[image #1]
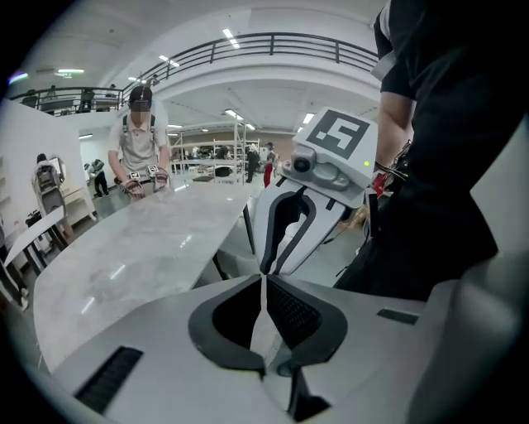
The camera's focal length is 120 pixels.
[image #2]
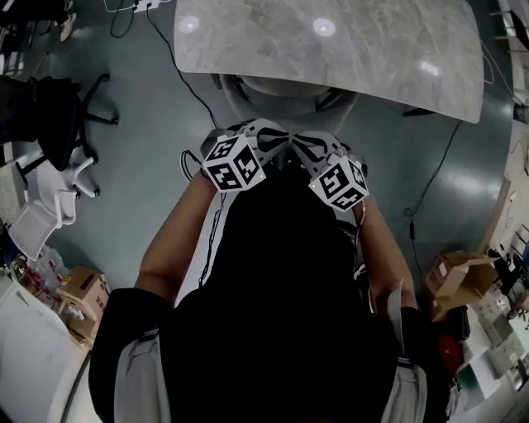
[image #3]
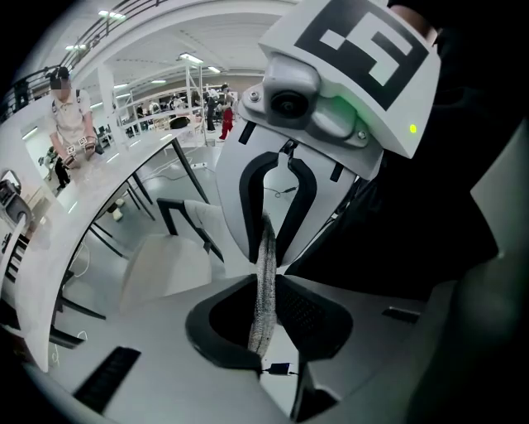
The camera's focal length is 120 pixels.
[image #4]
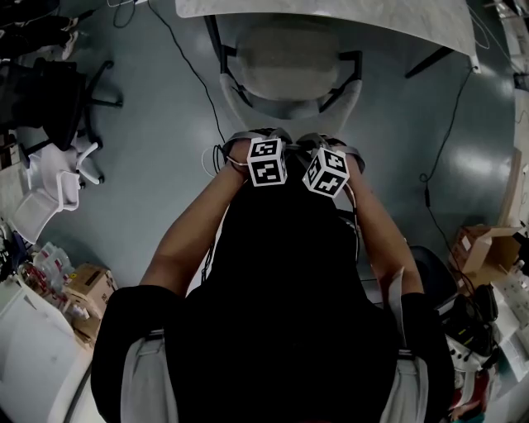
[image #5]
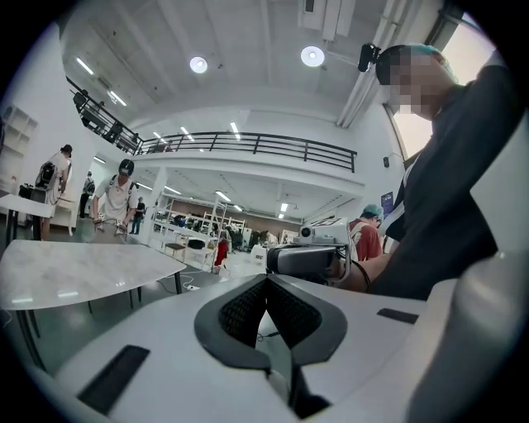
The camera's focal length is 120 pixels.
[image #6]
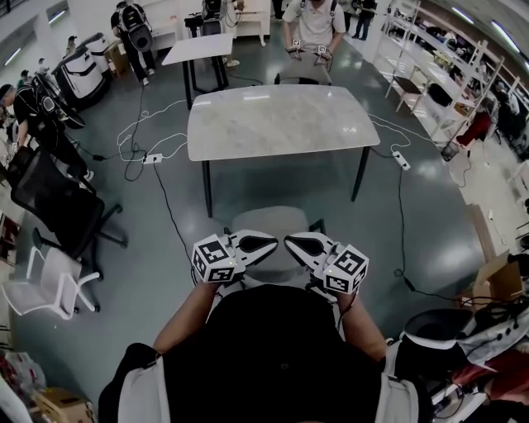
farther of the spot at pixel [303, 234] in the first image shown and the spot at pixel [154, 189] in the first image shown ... the spot at pixel [154, 189] in the first image shown
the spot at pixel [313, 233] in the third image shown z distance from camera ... 4 inches
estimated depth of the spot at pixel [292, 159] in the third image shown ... 4 inches
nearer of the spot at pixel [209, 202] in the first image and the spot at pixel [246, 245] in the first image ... the spot at pixel [209, 202] in the first image
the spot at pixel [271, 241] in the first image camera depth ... 5 inches
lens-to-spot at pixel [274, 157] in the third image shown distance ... 4 inches
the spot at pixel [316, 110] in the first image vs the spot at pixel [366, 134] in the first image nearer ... the spot at pixel [366, 134] in the first image
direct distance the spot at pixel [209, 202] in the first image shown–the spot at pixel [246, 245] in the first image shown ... 37 inches
